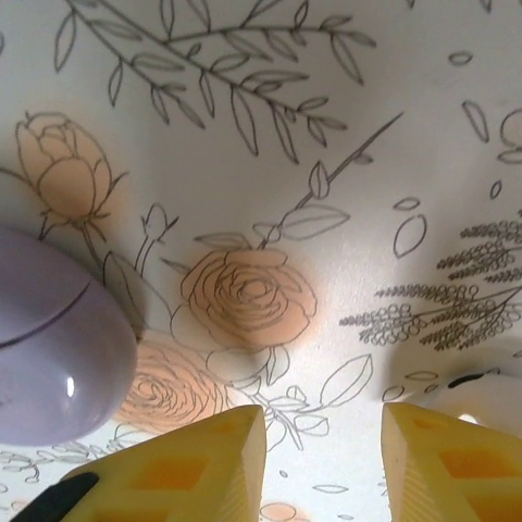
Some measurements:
Does the purple disc at column 32, row 336 sit on the left-hand side of the gripper in this picture? Yes or no?
Answer:
Yes.
Report the purple disc at column 32, row 336's offset above or below the gripper's aim line in the gripper's frame. I need it in cm.
Answer:
3.3 cm up.
the depth at the purple disc at column 32, row 336, in cm?
Answer:
6.6 cm.
